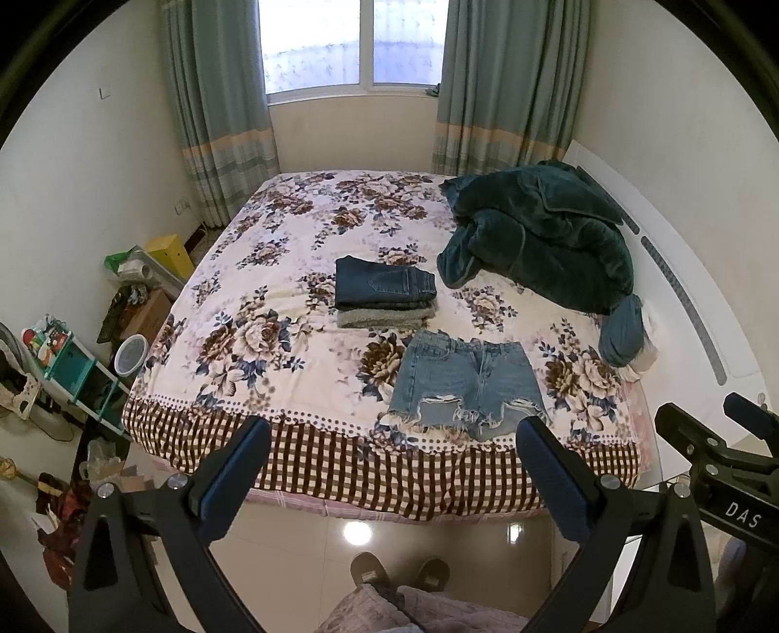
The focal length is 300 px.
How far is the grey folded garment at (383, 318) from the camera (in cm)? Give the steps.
Real span ≈ 22.9 cm
Opposite edges: (337, 322), (434, 315)
Apparent span = √((434 − 337)² + (322 − 315)²) = 97 px
Depth = focal length × real span / apparent span = 300 × 22.9 / 97 = 70.8 cm
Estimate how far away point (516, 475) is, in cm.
47.4
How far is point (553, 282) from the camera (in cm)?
71.8
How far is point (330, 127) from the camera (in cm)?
115.5
